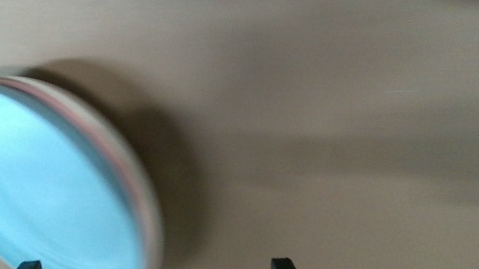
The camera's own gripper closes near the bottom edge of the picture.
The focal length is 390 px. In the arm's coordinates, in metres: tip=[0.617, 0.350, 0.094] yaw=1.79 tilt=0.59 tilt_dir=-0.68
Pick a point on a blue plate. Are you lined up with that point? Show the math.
Blue plate: at (26, 193)
Where the gripper would land: (237, 155)
Error right in the picture: about -0.170 m
Error up in the picture: about -0.068 m
Picture right, in the arm's axes = (cos(yaw), sin(yaw)) = (cos(1.79), sin(1.79)) = (-0.217, 0.976)
Picture up, in the arm's axes = (-sin(yaw), cos(yaw)) = (-0.976, -0.217)
Move = error right * picture right + error up * picture up = -0.170 * (-0.217, 0.976) + (-0.068) * (-0.976, -0.217) = (0.103, -0.151) m
Target = tip + move = (0.617, 0.350) + (0.103, -0.151) = (0.720, 0.199) m
Distance to move = sqrt(0.103^2 + (-0.151)^2) = 0.183 m
Lined up (within 0.02 m)? 0.183 >= 0.02, so no
